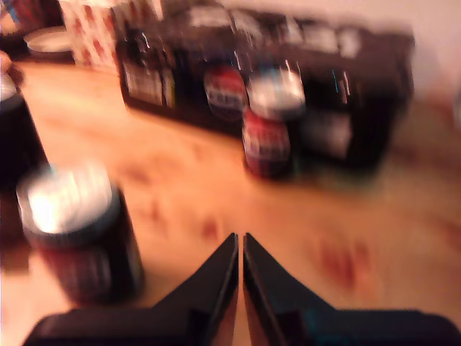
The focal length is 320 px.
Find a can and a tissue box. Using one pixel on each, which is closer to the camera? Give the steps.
Can: at (74, 213), depth ~ 19.7 cm
Tissue box: at (88, 21), depth ~ 57.8 cm
Comparison: 19.7 < 57.8
Closer to the camera: can
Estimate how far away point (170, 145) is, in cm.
45.1
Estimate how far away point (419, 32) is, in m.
0.526
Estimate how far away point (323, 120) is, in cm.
37.4
